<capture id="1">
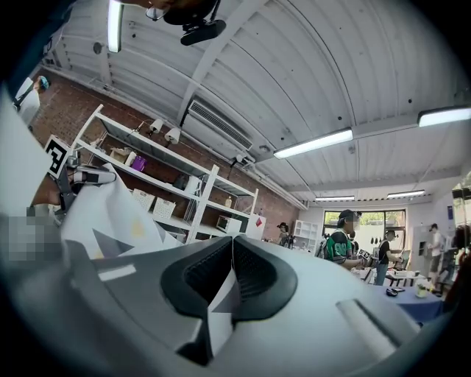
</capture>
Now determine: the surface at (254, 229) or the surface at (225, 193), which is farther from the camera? the surface at (225, 193)
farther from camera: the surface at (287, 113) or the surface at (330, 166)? the surface at (330, 166)
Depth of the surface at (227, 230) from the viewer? 5.9 feet
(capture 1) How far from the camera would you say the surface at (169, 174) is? 6.1 feet
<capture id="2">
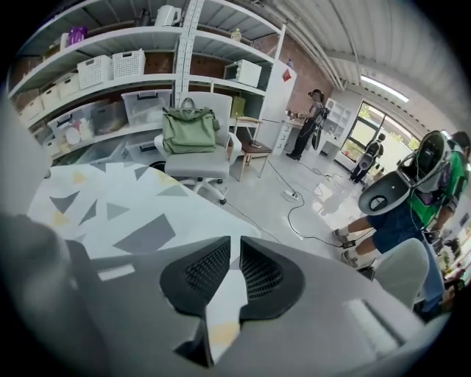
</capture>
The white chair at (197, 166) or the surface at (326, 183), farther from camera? the surface at (326, 183)
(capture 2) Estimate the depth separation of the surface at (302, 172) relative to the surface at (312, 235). 3.1 feet
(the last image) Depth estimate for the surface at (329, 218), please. 3.9 feet
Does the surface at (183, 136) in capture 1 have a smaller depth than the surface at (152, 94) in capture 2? no
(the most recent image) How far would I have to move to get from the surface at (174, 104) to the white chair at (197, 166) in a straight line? 2.1 feet
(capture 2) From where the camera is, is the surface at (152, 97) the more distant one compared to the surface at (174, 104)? no
